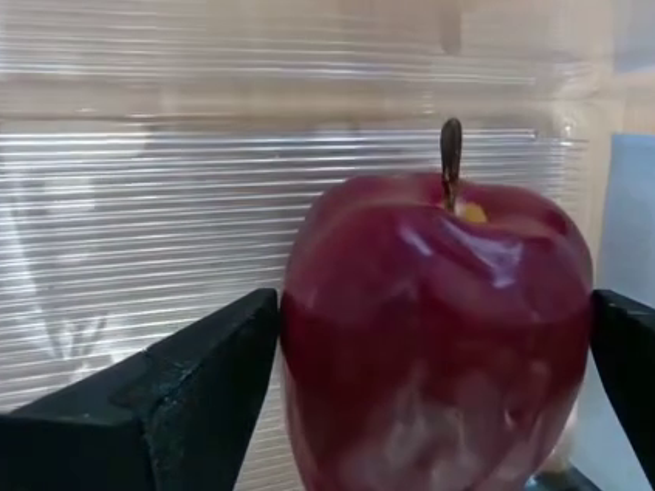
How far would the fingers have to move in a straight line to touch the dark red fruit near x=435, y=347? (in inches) About 0.9 inches.
